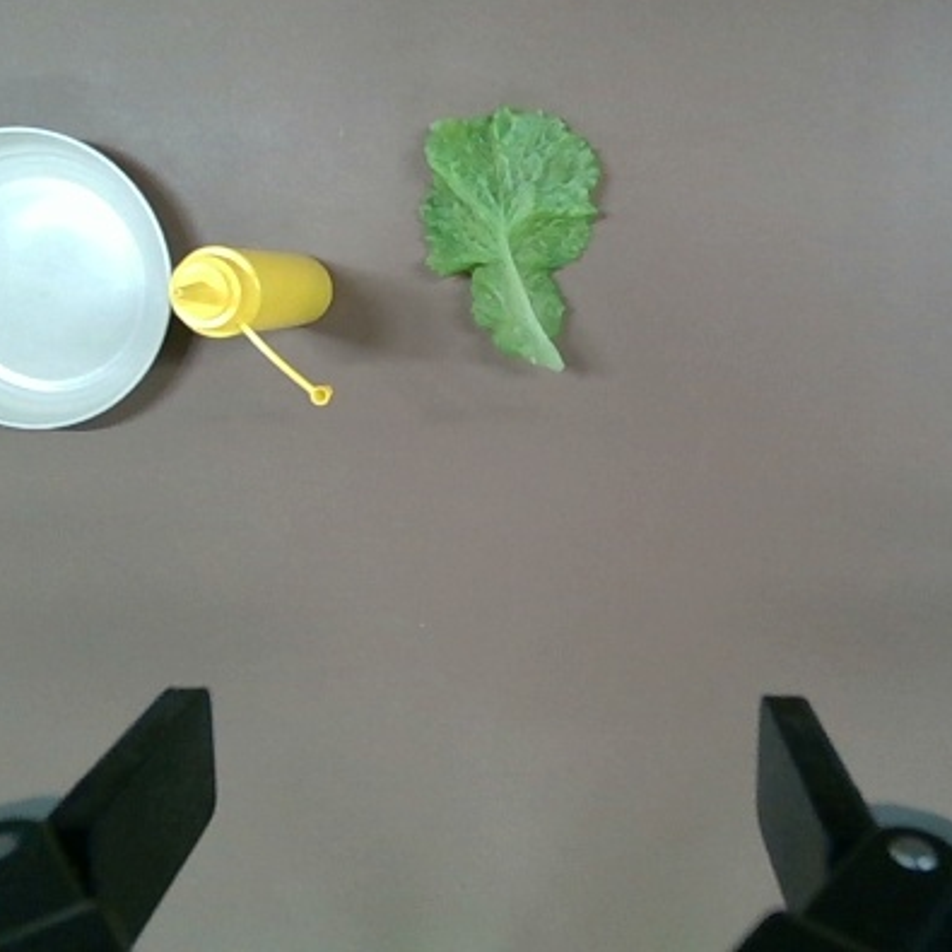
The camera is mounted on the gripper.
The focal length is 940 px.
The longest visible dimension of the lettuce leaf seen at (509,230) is 15.6 cm.
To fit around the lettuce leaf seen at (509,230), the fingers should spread 10.5 cm.
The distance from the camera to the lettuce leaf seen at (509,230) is 59.3 cm.
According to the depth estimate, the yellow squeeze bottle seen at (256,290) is 48.9 cm from the camera.
